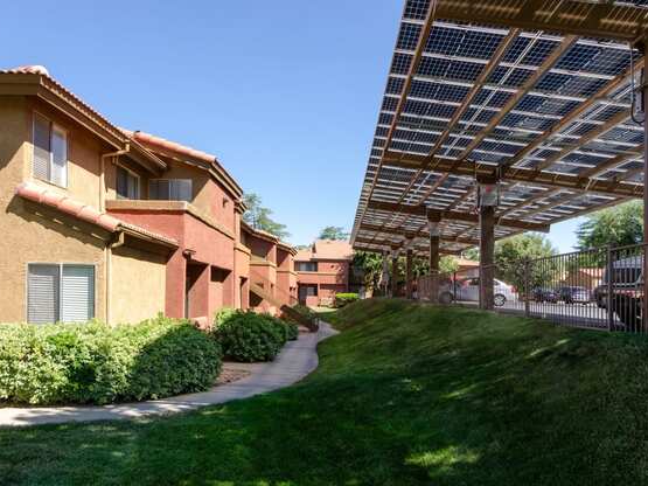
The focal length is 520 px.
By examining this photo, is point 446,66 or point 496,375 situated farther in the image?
point 446,66

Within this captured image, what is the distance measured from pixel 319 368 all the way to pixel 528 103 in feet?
29.3

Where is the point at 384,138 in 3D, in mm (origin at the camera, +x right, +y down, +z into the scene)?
(1907, -3292, 16328)

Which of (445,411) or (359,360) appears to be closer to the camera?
(445,411)

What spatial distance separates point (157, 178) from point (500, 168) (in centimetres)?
1183

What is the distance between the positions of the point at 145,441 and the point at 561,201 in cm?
2065

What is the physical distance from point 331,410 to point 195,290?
9613mm

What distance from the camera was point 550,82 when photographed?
1165 centimetres

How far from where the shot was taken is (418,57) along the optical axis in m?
10.9

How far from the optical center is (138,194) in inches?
668

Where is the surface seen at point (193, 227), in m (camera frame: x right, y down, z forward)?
(-3.92, -0.47, 15.33)

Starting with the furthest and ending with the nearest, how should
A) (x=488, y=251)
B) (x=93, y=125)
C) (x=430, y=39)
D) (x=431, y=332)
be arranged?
(x=488, y=251), (x=431, y=332), (x=93, y=125), (x=430, y=39)

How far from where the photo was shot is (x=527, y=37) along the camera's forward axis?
33.0 ft

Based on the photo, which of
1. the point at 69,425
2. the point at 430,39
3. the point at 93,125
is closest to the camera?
the point at 69,425

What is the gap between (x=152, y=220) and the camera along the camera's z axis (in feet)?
46.9

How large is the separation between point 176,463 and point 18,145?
8.26 metres

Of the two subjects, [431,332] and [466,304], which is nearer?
[431,332]

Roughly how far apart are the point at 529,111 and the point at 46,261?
12.0 meters

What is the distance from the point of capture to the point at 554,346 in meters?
8.55

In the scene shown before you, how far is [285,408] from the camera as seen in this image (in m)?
9.01

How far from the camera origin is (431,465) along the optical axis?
6.33 meters

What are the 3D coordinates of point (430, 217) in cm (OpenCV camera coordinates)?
(555, -131, 2723)

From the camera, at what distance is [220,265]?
18907mm
